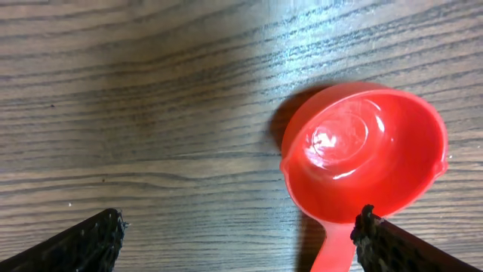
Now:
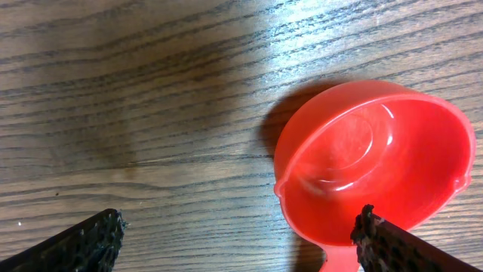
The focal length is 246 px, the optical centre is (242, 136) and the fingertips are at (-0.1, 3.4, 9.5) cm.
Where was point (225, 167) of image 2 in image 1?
[244, 163]
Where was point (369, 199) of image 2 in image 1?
[365, 187]
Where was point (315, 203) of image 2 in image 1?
[316, 187]
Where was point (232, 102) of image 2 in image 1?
[252, 108]
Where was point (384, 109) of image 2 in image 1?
[373, 106]
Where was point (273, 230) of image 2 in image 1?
[283, 221]
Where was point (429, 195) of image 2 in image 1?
[414, 181]
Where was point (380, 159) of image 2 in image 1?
[374, 151]
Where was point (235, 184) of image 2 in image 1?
[252, 178]
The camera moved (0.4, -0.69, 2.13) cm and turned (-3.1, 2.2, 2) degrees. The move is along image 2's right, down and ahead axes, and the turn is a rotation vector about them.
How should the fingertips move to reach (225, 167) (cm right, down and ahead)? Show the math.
Same point in image 1: (244, 163)
Lens distortion: small
Corrected for the turn = (244, 163) rotated by (3.1, -2.2, -2) degrees = (235, 150)
Disparity in y = 150 - 167 = -17 px
Pixels from centre = 150 - 136 = 14 px
Depth = (focal length · move down - pixels from centre · move ahead) / disparity = (246 · (-0.69) - 14 · 2.13) / (-17) = (-169.74 - 29.82) / (-17) = -199.56 / (-17) = 11.7 cm
Right of the camera = (x - centre x) · depth / focal length = (225 - 242) · 11.7 / 246 = -0.8 cm
Down from the camera = (y - centre y) · depth / focal length = (167 - 136) · 11.7 / 246 = 1.5 cm
Offset = (right, down, depth) - fingertips = (-0.8, 1.5, 11.7) - (-0.1, 3.4, 9.5) = (-0.7, -1.9, 2.2) cm
Between the fingers? no
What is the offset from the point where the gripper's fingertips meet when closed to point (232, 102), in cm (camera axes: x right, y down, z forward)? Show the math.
Same point in image 1: (252, 108)
Lens distortion: small
Corrected for the turn = (252, 108) rotated by (3.1, -2.2, -2) degrees = (241, 94)
Disparity in x = 241 - 232 = 9 px, too small to triangulate
Estimated depth ≈ 10.1 cm
Right of the camera = (x - centre x) · depth / focal length = (232 - 242) · 10.1 / 246 = -0.4 cm
Down from the camera = (y - centre y) · depth / focal length = (102 - 136) · 10.1 / 246 = -1.4 cm
Offset = (right, down, depth) - fingertips = (-0.4, -1.4, 10.1) - (-0.1, 3.4, 9.5) = (-0.3, -4.8, 0.6) cm
Between the fingers? no
